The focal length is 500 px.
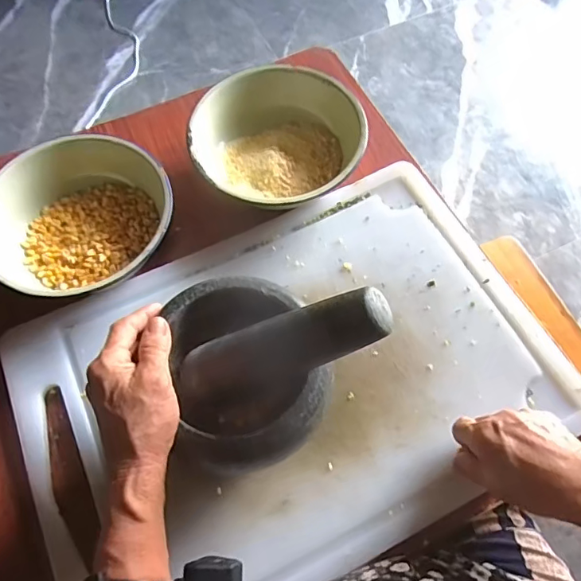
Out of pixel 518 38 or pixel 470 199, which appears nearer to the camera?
pixel 470 199

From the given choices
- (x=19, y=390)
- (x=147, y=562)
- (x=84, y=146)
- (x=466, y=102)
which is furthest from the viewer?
(x=466, y=102)

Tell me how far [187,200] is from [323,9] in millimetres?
1097

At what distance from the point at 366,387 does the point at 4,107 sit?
122.9 cm

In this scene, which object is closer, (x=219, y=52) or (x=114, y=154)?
(x=114, y=154)

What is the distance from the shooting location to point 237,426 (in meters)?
0.397

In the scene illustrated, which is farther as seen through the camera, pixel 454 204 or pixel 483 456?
pixel 454 204

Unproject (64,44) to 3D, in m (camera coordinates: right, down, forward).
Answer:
(-0.619, -0.671, 1.354)

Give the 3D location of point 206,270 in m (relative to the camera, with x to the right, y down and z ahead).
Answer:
(-0.089, -0.021, 0.524)

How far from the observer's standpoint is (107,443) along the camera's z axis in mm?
338

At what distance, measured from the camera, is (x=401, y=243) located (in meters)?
0.530

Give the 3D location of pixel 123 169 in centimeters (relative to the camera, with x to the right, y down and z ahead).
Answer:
(-18.1, -13.1, 53.7)

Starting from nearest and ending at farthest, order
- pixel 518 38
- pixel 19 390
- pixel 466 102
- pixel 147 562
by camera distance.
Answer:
1. pixel 147 562
2. pixel 19 390
3. pixel 466 102
4. pixel 518 38

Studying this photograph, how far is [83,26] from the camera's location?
1.387 metres

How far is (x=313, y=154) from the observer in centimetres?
58.1

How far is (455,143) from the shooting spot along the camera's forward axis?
1.222 meters

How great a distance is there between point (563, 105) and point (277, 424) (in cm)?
221.2

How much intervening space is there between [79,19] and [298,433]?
1.484 meters

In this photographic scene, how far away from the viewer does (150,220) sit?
0.538 m

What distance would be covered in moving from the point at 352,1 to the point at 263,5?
257mm

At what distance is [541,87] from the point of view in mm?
2049

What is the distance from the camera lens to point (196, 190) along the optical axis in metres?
0.601

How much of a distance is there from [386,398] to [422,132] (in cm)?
96.0
